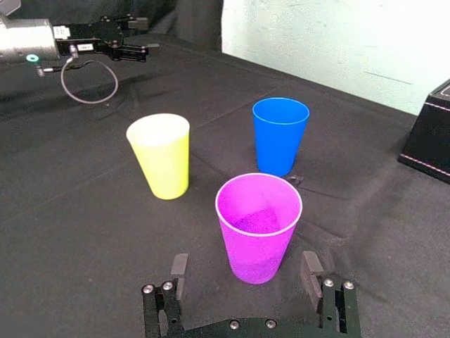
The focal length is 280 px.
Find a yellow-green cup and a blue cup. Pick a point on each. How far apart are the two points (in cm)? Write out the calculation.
Yellow-green cup: at (169, 174), depth ≈ 29.3 cm
Blue cup: at (283, 139), depth ≈ 30.6 cm
Offset in the image plane ≈ 12.9 cm
Depth offset = 30.6 - 29.3 = 1.3 cm
Total distance = √(offset in the image plane² + depth offset²) = √(12.9² + 1.3²) = 13.0 cm
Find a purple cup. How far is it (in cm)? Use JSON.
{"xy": [258, 205], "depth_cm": 24.7}
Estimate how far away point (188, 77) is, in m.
0.606
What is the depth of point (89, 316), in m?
0.222
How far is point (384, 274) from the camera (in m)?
0.246
